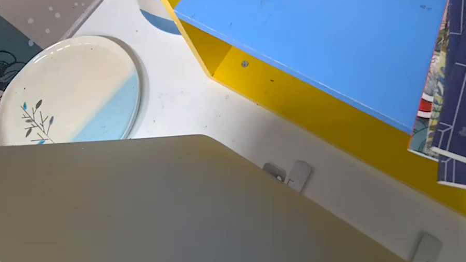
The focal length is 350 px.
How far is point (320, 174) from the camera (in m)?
0.42
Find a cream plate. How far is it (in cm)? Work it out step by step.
Position in the image: (71, 98)
Endpoints: (3, 93), (140, 85)
Size in the image = sqrt((140 - 3)^2 + (93 - 85)^2) = 137 px
Real size ≈ 20.7 cm
Distance = focal length * real size / size in the image = 350 * 20.7 / 137 = 52.9 cm
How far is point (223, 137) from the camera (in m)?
0.46
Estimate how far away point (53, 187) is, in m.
0.14
